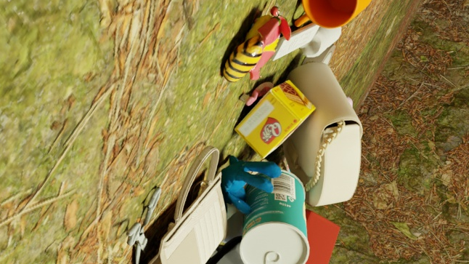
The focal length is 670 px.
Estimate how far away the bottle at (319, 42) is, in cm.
106.0
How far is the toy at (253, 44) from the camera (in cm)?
74.6
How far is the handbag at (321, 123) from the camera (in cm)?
109.8
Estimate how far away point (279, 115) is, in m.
0.938
